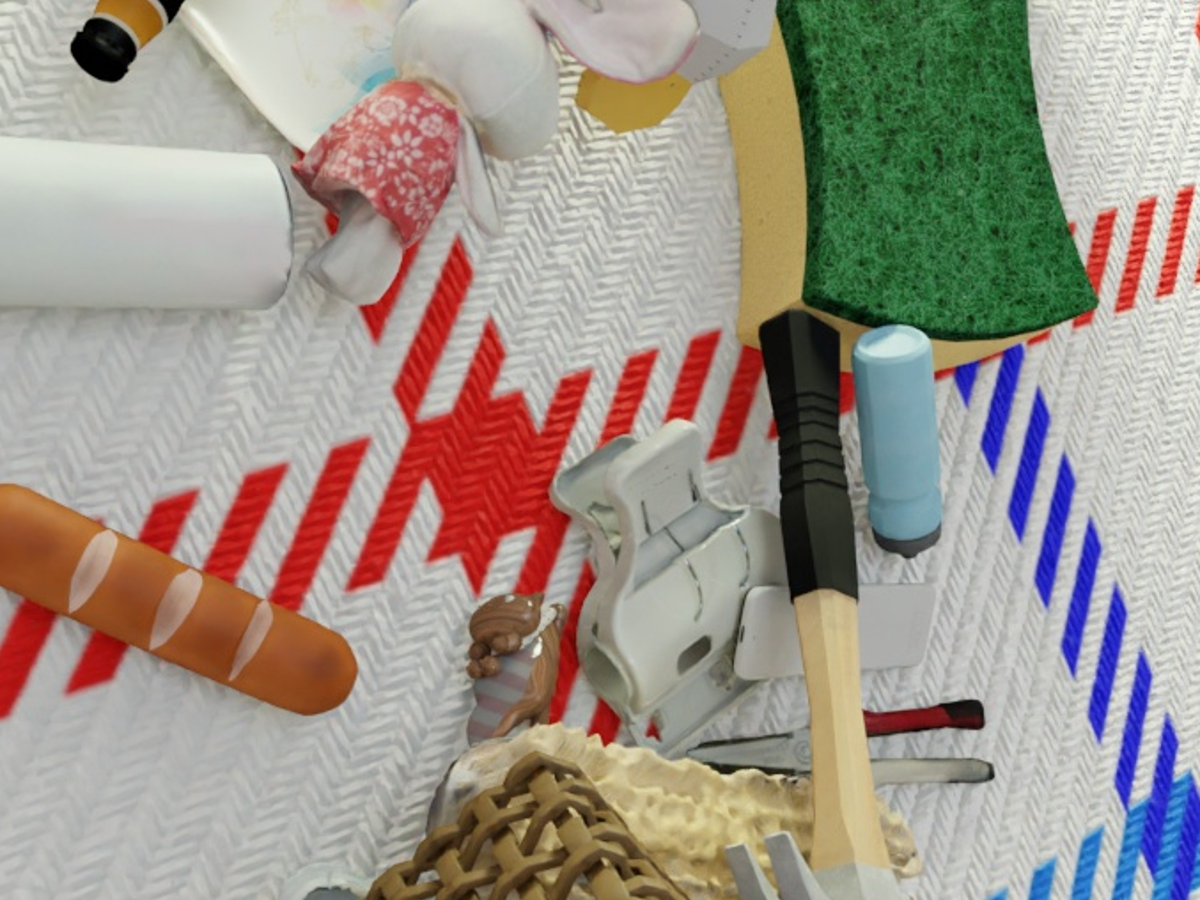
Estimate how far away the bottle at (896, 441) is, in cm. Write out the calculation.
Opposite edges: (889, 325), (909, 557)
Physical size: about 12.0 cm
Apparent size = sqrt((909 - 889)^2 + (557 - 325)^2) = 233 px
Focal length: about 1630 px
Distance from the camera = focal length * physical size / apparent size = 1630 * 12.0 / 233 = 83.9 cm
